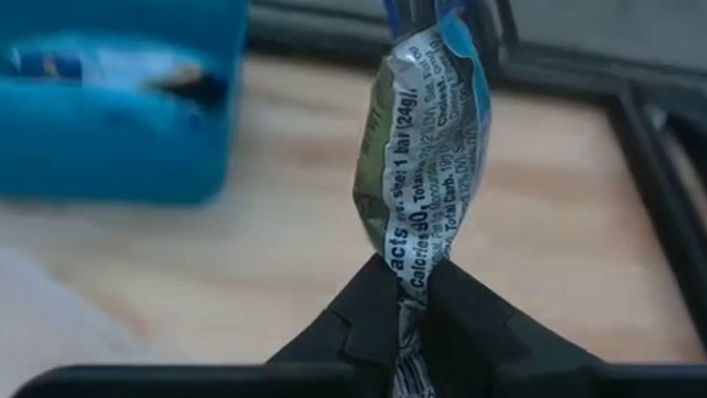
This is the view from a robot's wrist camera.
> Distance, the spot at pixel 268,183 to the spot at pixel 663,74 (cm)? Number only.
33.9
> Say the depth of the spot at pixel 47,16. In cm, please. Number only.
28.2
> Estimate depth: the spot at pixel 663,74. In cm, please. Number only.
37.6
> The spot at pixel 282,268 to the spot at pixel 150,59, how far (cm)? Number only.
15.2
> Which is further off, the spot at pixel 282,268 or the spot at pixel 600,107?
spot at pixel 600,107
> how far away is the spot at pixel 268,183 from the camera in this shot
In cm, please. Number only.
27.3
> Distance between the spot at pixel 47,16 and the spot at pixel 471,253 please
In cm, please. Number only.
29.2
> Depth reading at the spot at pixel 150,59 (cm)? Number only.
27.8
